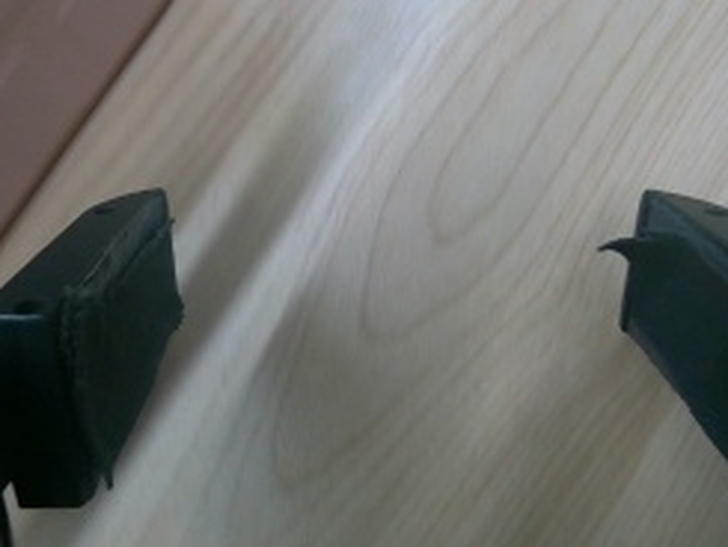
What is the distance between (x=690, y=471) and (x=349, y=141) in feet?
0.265

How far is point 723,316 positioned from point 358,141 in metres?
0.070

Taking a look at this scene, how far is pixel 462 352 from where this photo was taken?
11.2cm

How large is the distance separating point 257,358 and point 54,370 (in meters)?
0.050

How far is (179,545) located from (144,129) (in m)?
0.081

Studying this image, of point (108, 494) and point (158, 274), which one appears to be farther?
point (108, 494)

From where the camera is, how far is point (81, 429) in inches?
2.89

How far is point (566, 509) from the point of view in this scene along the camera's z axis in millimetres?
104

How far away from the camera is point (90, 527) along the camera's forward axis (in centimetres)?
11.7

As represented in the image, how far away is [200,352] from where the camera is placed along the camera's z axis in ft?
0.395

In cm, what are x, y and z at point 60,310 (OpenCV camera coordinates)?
(-3.3, 0.4, 7.1)

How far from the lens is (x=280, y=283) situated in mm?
120

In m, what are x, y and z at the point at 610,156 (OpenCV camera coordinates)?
(0.044, -0.021, 0.114)

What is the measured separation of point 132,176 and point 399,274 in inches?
2.33

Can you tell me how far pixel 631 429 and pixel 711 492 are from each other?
1.4 centimetres

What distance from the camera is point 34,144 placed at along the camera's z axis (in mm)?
125

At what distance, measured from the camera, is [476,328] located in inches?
4.42

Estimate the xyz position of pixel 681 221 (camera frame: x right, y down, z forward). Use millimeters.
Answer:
(42, -7, 84)

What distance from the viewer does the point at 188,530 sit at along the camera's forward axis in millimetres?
114

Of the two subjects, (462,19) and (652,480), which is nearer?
(652,480)

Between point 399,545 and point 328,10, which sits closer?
point 399,545
